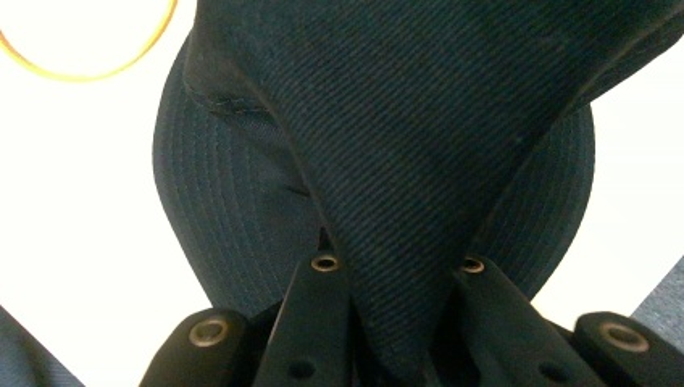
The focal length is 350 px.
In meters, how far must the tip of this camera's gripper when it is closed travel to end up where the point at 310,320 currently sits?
0.06

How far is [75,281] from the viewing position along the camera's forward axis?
0.27 metres

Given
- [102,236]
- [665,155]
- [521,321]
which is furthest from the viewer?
[102,236]

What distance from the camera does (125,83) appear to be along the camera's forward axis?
0.27m

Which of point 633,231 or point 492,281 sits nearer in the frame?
point 492,281

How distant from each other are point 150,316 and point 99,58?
0.20 m

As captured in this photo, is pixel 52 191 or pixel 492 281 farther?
pixel 52 191

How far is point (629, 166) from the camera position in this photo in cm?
23.8

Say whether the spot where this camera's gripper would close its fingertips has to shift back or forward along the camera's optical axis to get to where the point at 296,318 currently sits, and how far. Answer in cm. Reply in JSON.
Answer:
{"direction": "back", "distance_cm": 5.0}

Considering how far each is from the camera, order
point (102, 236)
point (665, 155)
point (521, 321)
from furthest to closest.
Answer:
point (102, 236) → point (665, 155) → point (521, 321)

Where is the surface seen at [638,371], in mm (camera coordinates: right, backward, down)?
(43, -51, 26)

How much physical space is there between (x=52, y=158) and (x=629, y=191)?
424 millimetres

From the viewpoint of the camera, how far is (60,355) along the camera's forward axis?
265mm

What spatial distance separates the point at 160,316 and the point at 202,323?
23.7 cm

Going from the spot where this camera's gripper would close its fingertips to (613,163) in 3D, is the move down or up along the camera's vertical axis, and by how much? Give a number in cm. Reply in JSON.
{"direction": "up", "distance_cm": 2.7}

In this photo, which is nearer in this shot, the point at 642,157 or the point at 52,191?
the point at 642,157

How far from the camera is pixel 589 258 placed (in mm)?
242

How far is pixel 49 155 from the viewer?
0.27 meters

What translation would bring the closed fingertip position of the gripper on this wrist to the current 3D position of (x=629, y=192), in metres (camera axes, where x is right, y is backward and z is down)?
(0.188, -0.125, -0.007)

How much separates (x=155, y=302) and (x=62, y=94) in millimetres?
178

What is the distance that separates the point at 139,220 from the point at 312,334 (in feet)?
0.83

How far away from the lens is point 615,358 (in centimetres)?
5.3

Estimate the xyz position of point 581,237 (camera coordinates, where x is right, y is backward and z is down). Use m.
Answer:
(0.167, -0.242, 0.031)

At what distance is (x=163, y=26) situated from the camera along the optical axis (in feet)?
0.87

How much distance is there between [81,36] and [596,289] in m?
0.42

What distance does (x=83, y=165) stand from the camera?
0.882 ft

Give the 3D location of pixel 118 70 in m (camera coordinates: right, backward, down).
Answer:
(-0.172, -0.268, -0.095)
